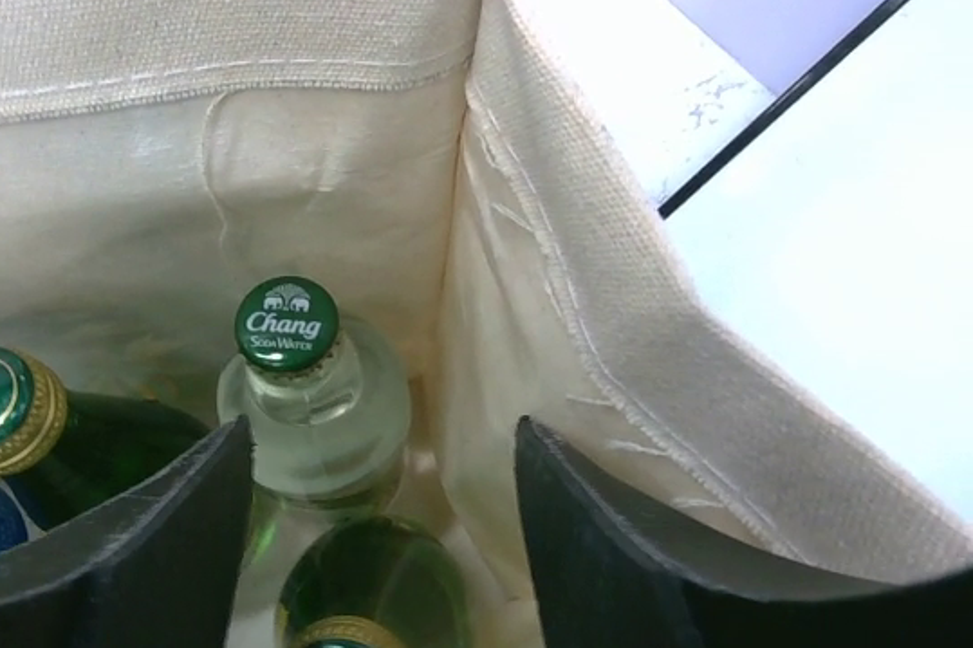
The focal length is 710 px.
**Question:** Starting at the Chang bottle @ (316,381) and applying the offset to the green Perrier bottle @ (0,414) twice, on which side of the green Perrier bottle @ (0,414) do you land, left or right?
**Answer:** Left.

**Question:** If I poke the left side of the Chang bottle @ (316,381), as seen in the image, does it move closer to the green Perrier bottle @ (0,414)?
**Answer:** No.

